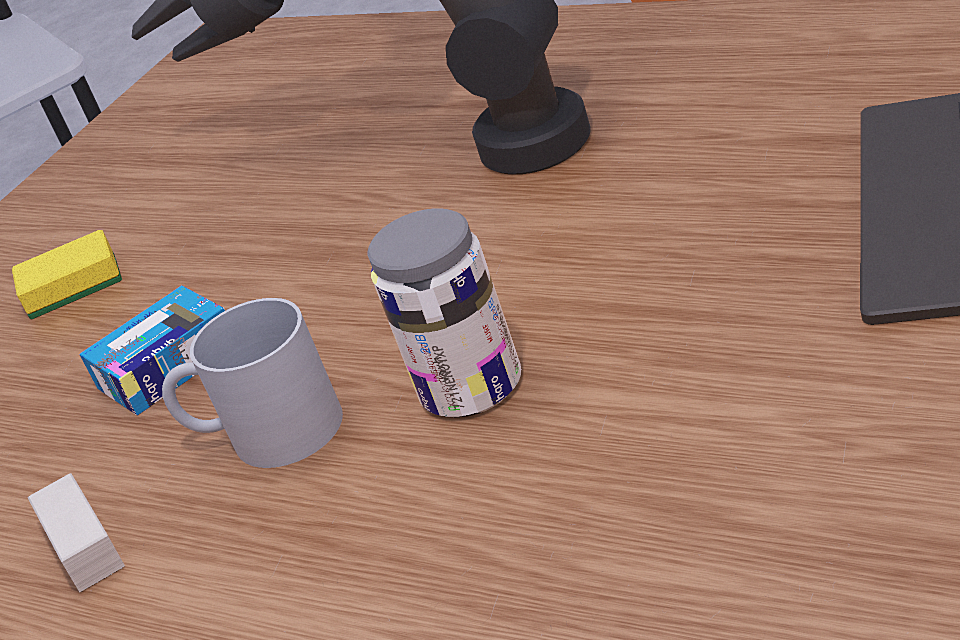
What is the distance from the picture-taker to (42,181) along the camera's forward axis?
69.60 inches

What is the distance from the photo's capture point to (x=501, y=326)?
118.6 centimetres

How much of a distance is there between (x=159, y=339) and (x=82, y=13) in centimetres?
320.0

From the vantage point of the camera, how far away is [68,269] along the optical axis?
59.53 inches

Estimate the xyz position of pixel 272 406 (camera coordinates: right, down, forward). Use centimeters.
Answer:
(-15.5, 6.5, 118.8)

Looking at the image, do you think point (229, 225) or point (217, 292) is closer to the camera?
point (217, 292)

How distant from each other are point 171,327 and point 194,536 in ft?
0.780

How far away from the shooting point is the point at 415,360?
3.866 feet

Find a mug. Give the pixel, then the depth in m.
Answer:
(263, 393), 1.181 m

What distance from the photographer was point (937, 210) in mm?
1228

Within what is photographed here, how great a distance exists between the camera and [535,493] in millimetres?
1112

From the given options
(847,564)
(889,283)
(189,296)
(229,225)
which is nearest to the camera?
(847,564)

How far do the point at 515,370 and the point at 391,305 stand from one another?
0.384ft

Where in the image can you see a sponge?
(66,274)

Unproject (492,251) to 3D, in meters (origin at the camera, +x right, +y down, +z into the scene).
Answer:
(0.011, -0.060, 1.385)

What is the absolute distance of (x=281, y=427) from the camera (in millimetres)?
1200

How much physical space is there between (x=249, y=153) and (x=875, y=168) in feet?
2.240

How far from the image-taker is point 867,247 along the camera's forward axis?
121.5cm

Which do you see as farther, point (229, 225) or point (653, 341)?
point (229, 225)
